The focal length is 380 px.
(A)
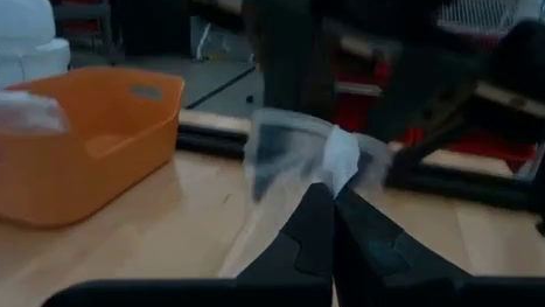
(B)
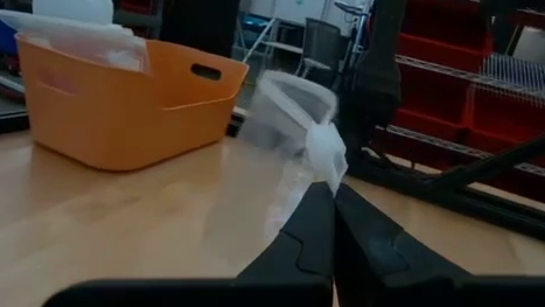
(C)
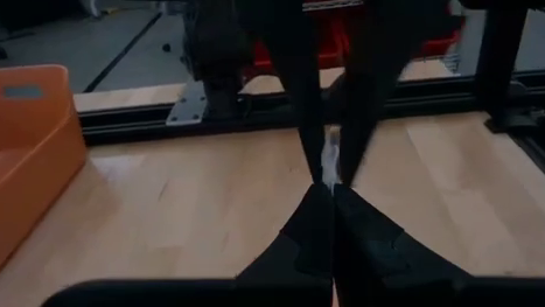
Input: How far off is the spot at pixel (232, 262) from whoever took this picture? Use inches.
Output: 13.9 inches
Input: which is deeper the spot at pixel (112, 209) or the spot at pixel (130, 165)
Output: the spot at pixel (130, 165)
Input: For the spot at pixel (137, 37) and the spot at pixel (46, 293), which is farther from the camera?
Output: the spot at pixel (137, 37)
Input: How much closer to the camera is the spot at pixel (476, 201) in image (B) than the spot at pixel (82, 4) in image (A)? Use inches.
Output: 117.8 inches
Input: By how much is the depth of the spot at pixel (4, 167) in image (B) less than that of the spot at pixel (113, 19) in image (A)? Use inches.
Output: 130.2 inches
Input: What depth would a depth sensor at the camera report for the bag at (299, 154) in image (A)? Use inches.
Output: 5.6 inches
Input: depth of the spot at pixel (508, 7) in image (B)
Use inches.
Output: 6.5 inches
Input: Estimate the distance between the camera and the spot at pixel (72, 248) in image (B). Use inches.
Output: 11.8 inches
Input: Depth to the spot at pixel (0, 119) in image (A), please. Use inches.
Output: 14.9 inches
